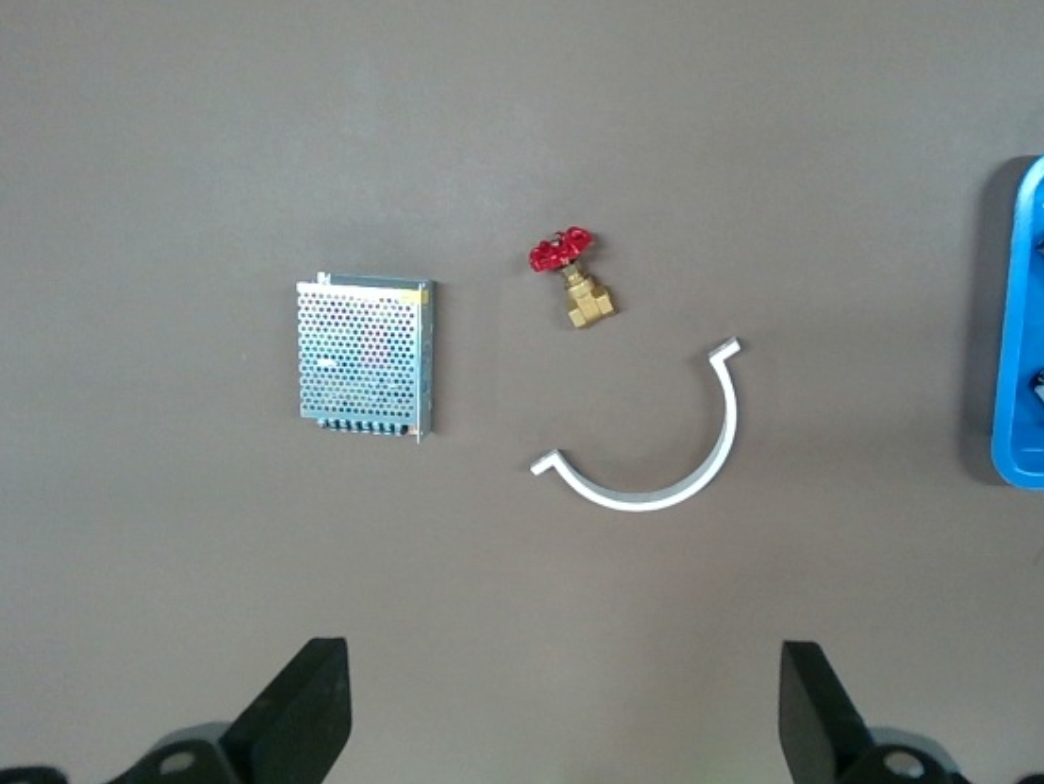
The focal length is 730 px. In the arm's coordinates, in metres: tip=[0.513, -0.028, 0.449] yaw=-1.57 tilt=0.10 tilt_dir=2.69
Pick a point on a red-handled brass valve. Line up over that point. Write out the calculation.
Red-handled brass valve: at (589, 303)
Where the gripper would land: (620, 384)
Offset right in the picture ≈ -0.022 m
Offset up in the picture ≈ 0.069 m
Picture right, in the arm's axes = (cos(yaw), sin(yaw)) = (cos(-1.57), sin(-1.57)) = (0.001, -1.000)
Picture up, in the arm's axes = (-sin(yaw), cos(yaw)) = (1.000, 0.001)
Move = offset right × picture right + offset up × picture up = -0.022 × (0.001, -1.000) + 0.069 × (1.000, 0.001) = (0.069, 0.022) m
New position = tip + move = (0.513, -0.028) + (0.069, 0.022) = (0.582, -0.006) m
Length of the move = √(0.069² + 0.022²) = 0.072 m
Lined up already (within 0.02 m)? 0.072 ≥ 0.02, so no
